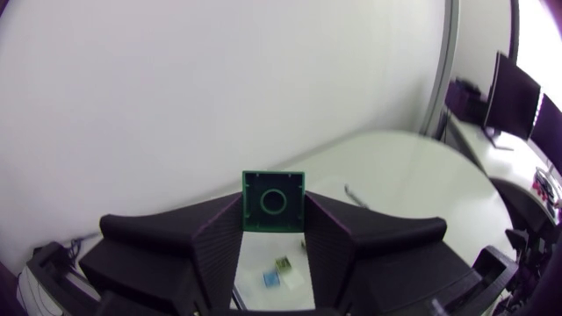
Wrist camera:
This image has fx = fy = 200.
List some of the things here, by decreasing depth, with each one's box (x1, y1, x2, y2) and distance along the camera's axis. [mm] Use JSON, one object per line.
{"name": "white paper piece", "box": [279, 268, 305, 291], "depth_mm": 376}
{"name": "blue sticky note", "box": [263, 269, 280, 288], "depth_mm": 365}

